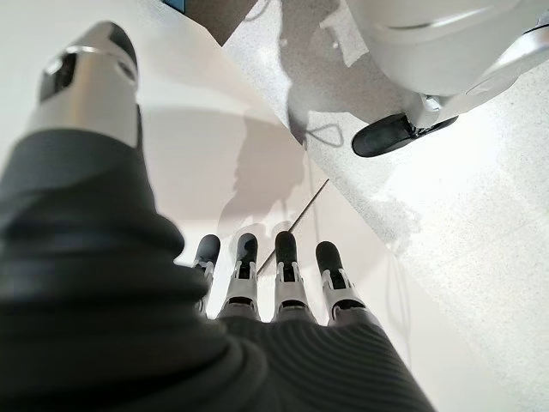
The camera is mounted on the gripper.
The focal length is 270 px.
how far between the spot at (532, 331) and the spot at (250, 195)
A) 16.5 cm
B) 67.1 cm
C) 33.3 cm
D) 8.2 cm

B

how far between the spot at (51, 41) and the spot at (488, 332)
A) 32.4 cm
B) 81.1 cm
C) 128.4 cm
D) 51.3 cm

B

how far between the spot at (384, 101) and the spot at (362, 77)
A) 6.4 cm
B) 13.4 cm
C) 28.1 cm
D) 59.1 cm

A

